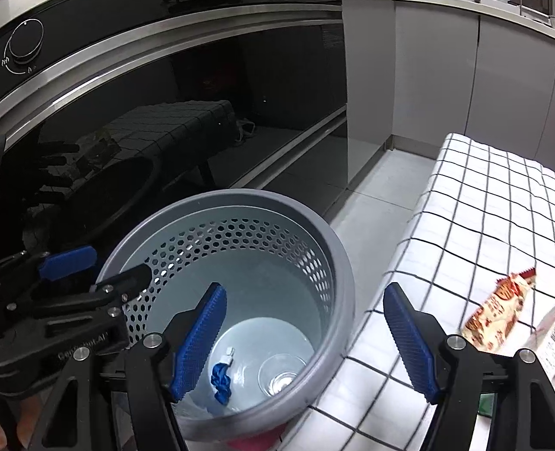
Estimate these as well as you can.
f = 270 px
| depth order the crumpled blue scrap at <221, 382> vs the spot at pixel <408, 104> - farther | The spot at pixel <408, 104> |
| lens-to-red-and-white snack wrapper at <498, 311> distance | 5.6 inches |
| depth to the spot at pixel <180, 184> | 15.0 inches |
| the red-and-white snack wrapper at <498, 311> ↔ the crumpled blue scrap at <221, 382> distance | 15.8 inches |
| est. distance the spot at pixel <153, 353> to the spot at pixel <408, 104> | 49.9 inches |
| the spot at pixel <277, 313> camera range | 17.1 inches |
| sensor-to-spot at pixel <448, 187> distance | 11.8 inches |
